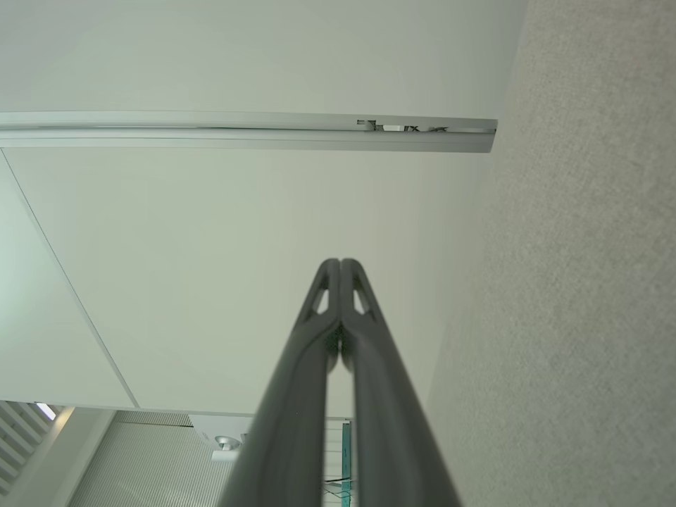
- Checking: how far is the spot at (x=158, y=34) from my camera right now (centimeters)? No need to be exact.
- 55 cm
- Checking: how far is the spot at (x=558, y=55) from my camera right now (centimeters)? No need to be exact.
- 23 cm
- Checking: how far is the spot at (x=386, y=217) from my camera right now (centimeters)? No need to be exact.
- 73 cm
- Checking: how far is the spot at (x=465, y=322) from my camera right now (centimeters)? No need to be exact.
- 42 cm
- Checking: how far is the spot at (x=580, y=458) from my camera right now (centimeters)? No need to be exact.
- 20 cm
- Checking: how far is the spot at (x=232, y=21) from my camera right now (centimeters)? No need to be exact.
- 53 cm
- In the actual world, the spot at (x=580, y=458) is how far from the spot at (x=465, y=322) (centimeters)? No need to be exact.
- 22 cm
